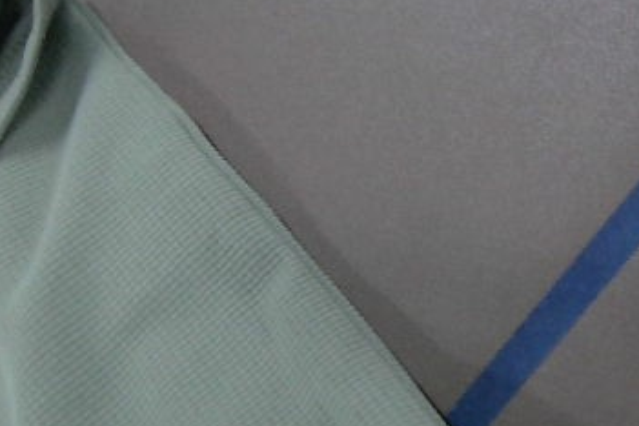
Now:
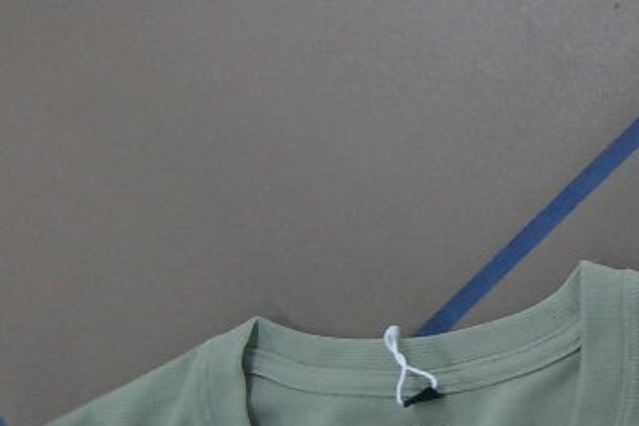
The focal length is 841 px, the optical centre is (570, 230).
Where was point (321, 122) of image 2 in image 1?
[166, 180]
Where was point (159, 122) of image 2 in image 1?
out of view
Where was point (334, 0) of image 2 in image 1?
out of view
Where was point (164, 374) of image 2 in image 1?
out of view
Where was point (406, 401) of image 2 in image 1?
out of view
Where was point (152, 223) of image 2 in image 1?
out of view
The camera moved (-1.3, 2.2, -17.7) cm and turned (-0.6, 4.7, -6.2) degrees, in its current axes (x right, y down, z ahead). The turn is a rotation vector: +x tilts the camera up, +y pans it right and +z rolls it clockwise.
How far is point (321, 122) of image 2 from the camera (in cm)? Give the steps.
In image 1: (166, 180)
Lens distortion: small
With the camera's turn undone = (166, 180) rotated by (0.6, -4.7, 6.2) degrees = (86, 120)
Shift in x = 86 - 321 = -235 px
Pixels from centre = 86 - 570 = -484 px
Depth = (focal length * move right - pixels from centre * move ahead) / shift = (841 * (-1.3) - (-484) * (-17.7)) / (-235) = (-1093.3 - 8566.8) / (-235) = -9660.1 / (-235) = 41.1 cm
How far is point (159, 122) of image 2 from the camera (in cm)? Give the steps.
In image 1: out of view, so can't triangulate
Estimated depth ≈ 43.3 cm
